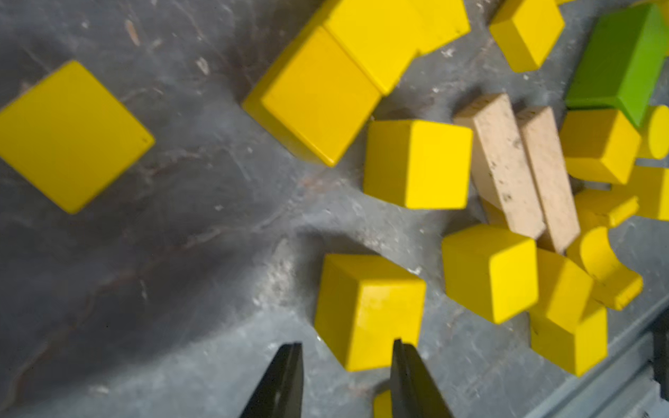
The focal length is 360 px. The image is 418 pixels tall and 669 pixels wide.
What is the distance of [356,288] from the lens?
0.121 metres

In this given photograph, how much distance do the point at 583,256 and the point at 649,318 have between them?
144mm

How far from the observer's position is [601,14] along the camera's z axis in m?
0.206

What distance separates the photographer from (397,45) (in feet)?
0.376

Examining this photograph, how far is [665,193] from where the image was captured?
0.701 feet

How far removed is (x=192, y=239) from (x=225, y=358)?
43 mm

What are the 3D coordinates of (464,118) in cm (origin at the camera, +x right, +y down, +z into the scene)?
(6.0, -4.0, 15.8)

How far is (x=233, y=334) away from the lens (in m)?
0.134

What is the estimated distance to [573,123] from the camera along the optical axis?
0.643 feet

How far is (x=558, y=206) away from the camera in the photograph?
191 millimetres

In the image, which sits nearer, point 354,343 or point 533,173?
point 354,343

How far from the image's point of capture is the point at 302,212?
0.451ft

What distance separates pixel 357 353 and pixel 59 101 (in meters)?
0.108

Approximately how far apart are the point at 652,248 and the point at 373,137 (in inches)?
11.01

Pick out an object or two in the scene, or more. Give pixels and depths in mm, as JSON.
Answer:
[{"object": "yellow cube", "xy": [369, 309], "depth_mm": 123}]

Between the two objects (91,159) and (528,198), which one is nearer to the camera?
(91,159)

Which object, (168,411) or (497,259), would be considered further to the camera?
(497,259)

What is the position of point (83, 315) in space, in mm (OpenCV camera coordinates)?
(-76, 29, 113)
